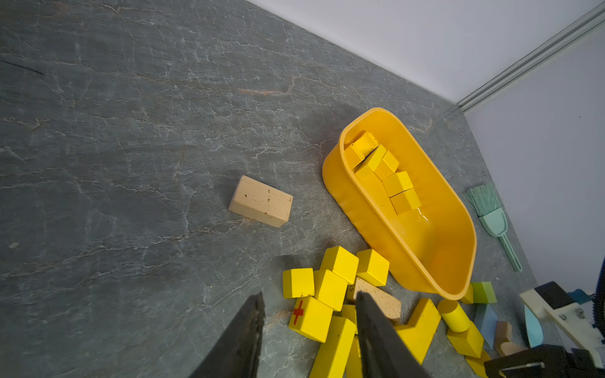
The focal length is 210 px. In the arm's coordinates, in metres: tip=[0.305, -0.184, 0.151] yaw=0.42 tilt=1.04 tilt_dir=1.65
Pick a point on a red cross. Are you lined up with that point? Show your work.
Red cross: pixel (298, 312)
Going straight down, the gripper lands at: (236, 305)
Error right in the image ≈ 0.058 m
Error up in the image ≈ -0.005 m
Image right, in the arm's axes = (cos(yaw), sin(yaw)) = (cos(0.42), sin(0.42)) = (0.913, 0.408)
Image up, in the arm's axes = (-sin(yaw), cos(yaw)) = (-0.408, 0.913)
Move = error right × image right + error up × image up = 0.058 × (0.913, 0.408) + (-0.005) × (-0.408, 0.913) = (0.055, 0.019) m
New position = tip + move = (0.305, -0.184) + (0.055, 0.019) = (0.360, -0.165) m
Length of the move = √(0.055² + 0.019²) = 0.058 m
Lined up (within 0.02 m)? 0.058 ≥ 0.02, so no
